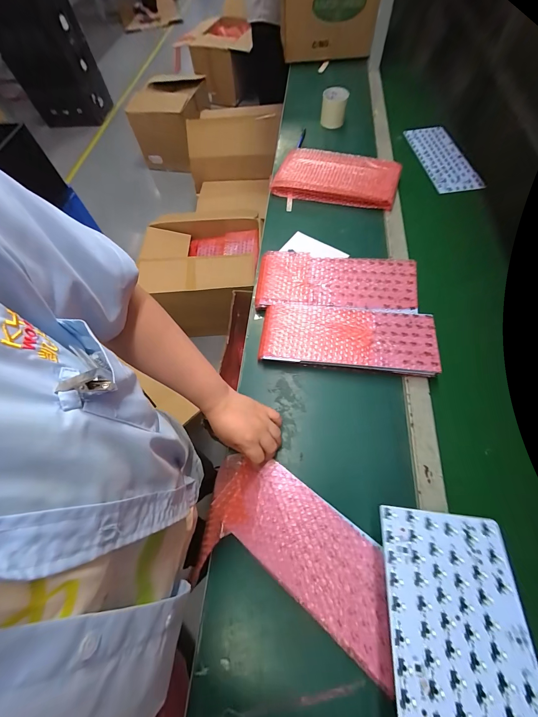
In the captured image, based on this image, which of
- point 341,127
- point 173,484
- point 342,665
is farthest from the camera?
point 341,127

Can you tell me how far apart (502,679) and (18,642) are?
368 mm

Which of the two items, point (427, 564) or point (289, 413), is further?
point (289, 413)

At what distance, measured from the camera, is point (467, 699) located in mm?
233

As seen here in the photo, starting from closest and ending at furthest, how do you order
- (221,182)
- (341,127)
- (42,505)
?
(42,505)
(341,127)
(221,182)

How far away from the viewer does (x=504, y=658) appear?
0.800ft

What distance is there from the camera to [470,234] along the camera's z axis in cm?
106.0

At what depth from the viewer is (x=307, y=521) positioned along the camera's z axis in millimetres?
406

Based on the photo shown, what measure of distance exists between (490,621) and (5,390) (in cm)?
43.1

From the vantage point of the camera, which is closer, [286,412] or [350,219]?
[286,412]

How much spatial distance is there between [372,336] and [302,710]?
0.521 metres

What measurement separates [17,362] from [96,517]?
0.326 ft

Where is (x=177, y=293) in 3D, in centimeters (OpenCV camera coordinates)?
(-37.3, -26.5, 111.2)

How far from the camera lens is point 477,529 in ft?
0.984

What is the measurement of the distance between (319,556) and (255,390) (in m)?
0.270

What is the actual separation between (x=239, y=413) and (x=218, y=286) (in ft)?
2.672

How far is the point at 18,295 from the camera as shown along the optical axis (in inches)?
6.51

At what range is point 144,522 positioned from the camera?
205 mm

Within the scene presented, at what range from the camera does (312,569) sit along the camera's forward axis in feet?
1.248

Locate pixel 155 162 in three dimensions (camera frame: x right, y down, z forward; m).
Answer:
(-0.862, -1.493, 2.084)

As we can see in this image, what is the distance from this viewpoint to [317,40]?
1009 millimetres

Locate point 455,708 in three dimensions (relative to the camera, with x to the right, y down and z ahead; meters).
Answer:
(0.158, 0.297, 0.231)

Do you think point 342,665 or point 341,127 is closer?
point 342,665
